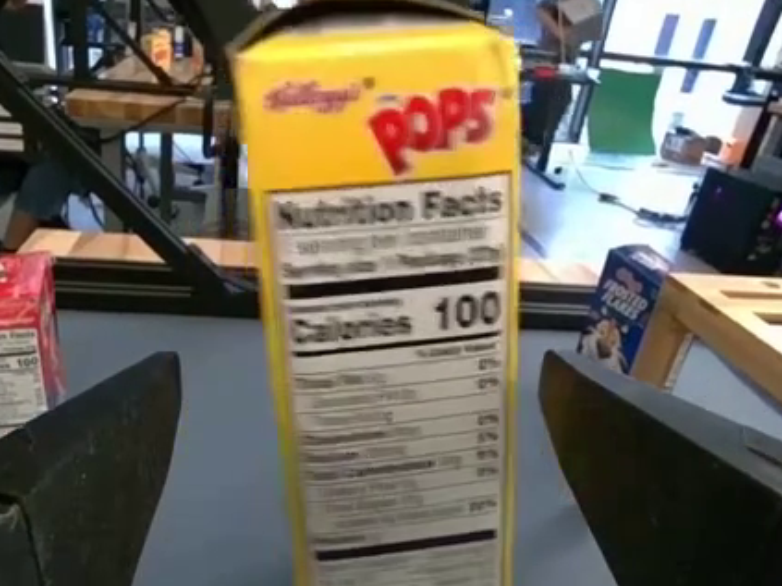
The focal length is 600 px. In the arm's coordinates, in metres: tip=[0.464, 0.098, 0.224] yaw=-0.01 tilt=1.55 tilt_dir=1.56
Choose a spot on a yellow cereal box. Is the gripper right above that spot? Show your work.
Yellow cereal box: at (378, 78)
Where the gripper would land: (374, 382)
Gap right in the picture ≈ -0.006 m
Gap up in the picture ≈ -0.005 m, after correcting for the viewing angle (in raw pixels, the point is above the landing spot)
Picture right, in the arm's axes = (cos(yaw), sin(yaw)) = (cos(-0.01), sin(-0.01)) = (1.000, -0.010)
Picture up, in the arm's axes = (-sin(yaw), cos(yaw)) = (0.010, 1.000)
Move = gap right × picture right + gap up × picture up = -0.006 × (1.000, -0.010) + (-0.005) × (0.010, 1.000) = (-0.006, -0.005) m
Goal = tip + move = (0.464, 0.098) + (-0.006, -0.005) = (0.458, 0.093) m
Length of the move = √((-0.006)² + (-0.005)²) = 0.008 m
Lined up (within 0.02 m)? 0.008 < 0.02, so yes
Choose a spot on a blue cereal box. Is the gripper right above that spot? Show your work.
Blue cereal box: at (636, 268)
Where the gripper would land: (374, 382)
Gap right in the picture ≈ 0.239 m
Gap up in the picture ≈ 0.326 m
Picture right, in the arm's axes = (cos(yaw), sin(yaw)) = (cos(-0.01), sin(-0.01)) = (1.000, -0.010)
Picture up, in the arm's axes = (-sin(yaw), cos(yaw)) = (0.010, 1.000)
Move = gap right × picture right + gap up × picture up = 0.239 × (1.000, -0.010) + 0.326 × (0.010, 1.000) = (0.242, 0.324) m
Goal = tip + move = (0.464, 0.098) + (0.242, 0.324) = (0.706, 0.422) m
Length of the move = √(0.242² + 0.324²) = 0.404 m
Lined up (within 0.02 m)? 0.404 ≥ 0.02, so no
